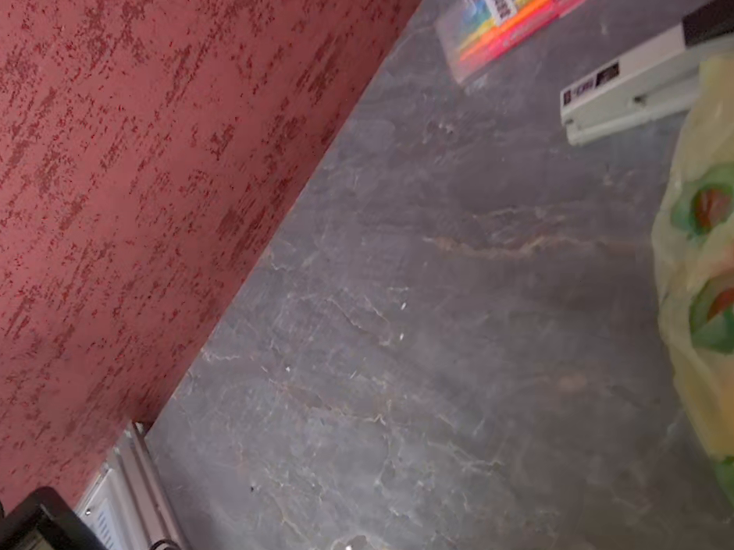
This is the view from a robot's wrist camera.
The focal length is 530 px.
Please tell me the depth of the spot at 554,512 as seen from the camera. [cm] approx. 38.5 centimetres
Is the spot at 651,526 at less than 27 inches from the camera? yes
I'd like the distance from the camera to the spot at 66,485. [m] approx. 0.670 metres
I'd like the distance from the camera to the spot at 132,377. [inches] approx. 26.7 inches
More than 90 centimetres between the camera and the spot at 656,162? no
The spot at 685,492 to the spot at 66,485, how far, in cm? approx. 70.9 centimetres
